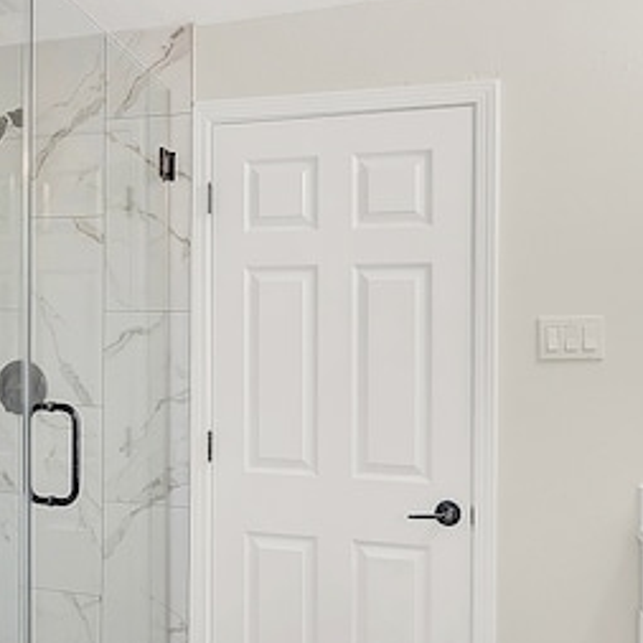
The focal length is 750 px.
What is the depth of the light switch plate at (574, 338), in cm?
199.5
